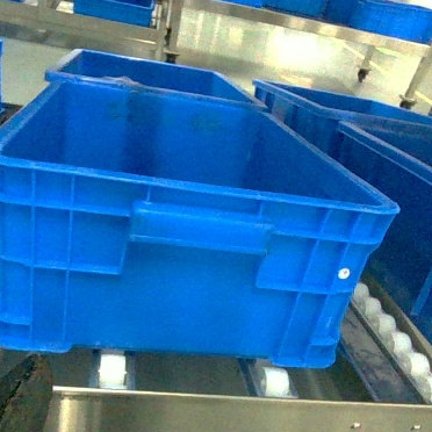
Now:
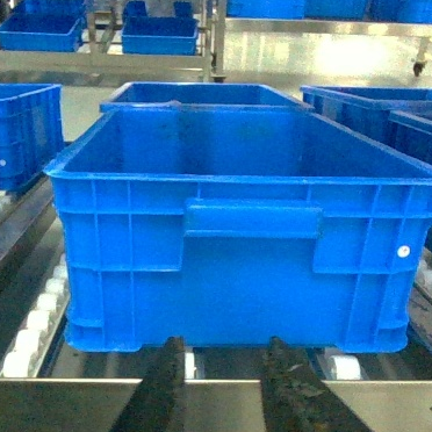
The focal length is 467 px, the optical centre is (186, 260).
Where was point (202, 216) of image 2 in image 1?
[150, 222]
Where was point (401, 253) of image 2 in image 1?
[341, 275]
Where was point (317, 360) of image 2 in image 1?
[248, 370]
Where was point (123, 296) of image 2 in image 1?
[56, 295]
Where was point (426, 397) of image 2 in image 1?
[349, 417]
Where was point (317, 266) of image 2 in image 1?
[260, 281]
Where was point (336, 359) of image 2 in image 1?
[266, 371]
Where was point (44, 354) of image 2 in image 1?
out of view
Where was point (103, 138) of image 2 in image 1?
[47, 113]
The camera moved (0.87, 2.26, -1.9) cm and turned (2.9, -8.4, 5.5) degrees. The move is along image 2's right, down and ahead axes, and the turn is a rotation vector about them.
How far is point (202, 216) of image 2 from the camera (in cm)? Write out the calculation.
Same point in image 1: (150, 222)
Lens distortion: small
Corrected for the turn = (150, 222) rotated by (-2.9, 8.4, -5.5) degrees = (216, 246)
Parallax in y = 246 - 216 = 30 px
Pixels from centre = 246 - 260 = -14 px
Depth = (focal length · move down - pixels from centre · move ahead) / parallax = (467 · 2.26 - (-14) · (-1.9)) / 30 = (1055.42 - 26.6) / 30 = 1028.82 / 30 = 34.3 cm
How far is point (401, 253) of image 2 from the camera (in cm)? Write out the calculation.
Same point in image 1: (341, 275)
Lens distortion: small
Corrected for the turn = (341, 275) rotated by (-2.9, 8.4, -5.5) degrees = (424, 281)
Parallax in y = 281 - 253 = 28 px
Pixels from centre = 281 - 260 = 21 px
Depth = (focal length · move down - pixels from centre · move ahead) / parallax = (467 · 2.26 - 21 · (-1.9)) / 28 = (1055.42 - (-39.9)) / 28 = 1095.32 / 28 = 39.1 cm
